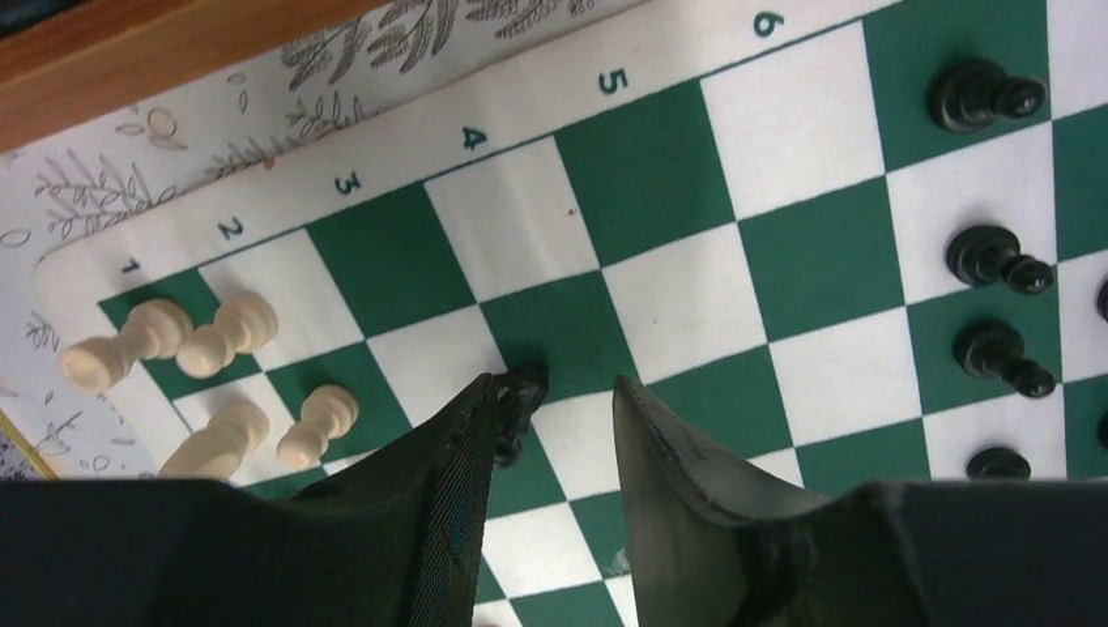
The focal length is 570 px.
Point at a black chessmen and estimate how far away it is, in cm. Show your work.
Location: (979, 97)
Edges: (978, 60), (994, 122)
Size in pixels = √((994 - 978)² + (122 - 60)²) = 64 px
True size ≈ 1.5 cm
Distance = focal length · true size / size in pixels = 570 · 1.5 / 64 = 13.4 cm
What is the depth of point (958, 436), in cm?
16.5
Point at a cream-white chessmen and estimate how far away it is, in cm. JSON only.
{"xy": [98, 359], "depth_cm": 14.2}
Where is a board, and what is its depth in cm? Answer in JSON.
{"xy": [667, 205], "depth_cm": 14.5}
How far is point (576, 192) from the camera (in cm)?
14.5
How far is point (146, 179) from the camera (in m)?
0.155
